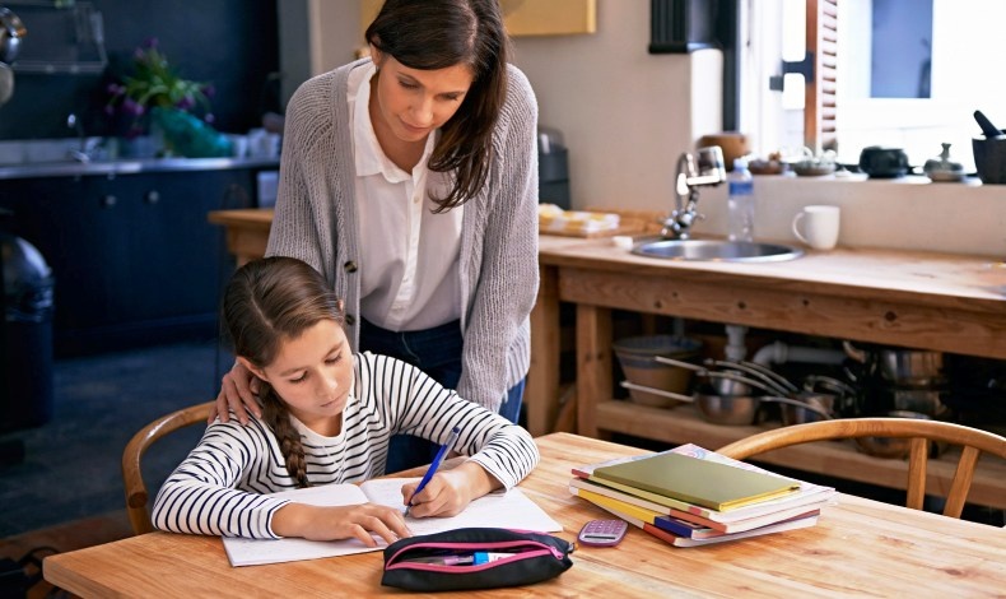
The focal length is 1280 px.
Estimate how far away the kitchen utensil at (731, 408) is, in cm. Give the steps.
Edge pixels: (694, 404), (757, 411)
Actual size ≈ 15.4 cm
Apparent size = √((757 − 694)² + (411 − 404)²) = 63 px
Depth = focal length × actual size ÷ apparent size = 1280 × 15.4 ÷ 63 = 312.9 cm
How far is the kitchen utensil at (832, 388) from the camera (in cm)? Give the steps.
Edge pixels: (803, 383), (857, 405)
Actual size ≈ 13.5 cm
Apparent size = √((857 − 803)² + (405 − 383)²) = 58 px
Depth = focal length × actual size ÷ apparent size = 1280 × 13.5 ÷ 58 = 297.9 cm
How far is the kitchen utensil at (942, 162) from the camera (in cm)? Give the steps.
Edge pixels: (923, 167), (962, 167)
Actual size ≈ 9.9 cm
Apparent size = 962 − 923 = 39 px
Depth = focal length × actual size ÷ apparent size = 1280 × 9.9 ÷ 39 = 324.9 cm
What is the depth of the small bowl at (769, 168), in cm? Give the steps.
Edge pixels: (748, 167), (785, 167)
Actual size ≈ 10.5 cm
Apparent size = 785 − 748 = 37 px
Depth = focal length × actual size ÷ apparent size = 1280 × 10.5 ÷ 37 = 363.2 cm
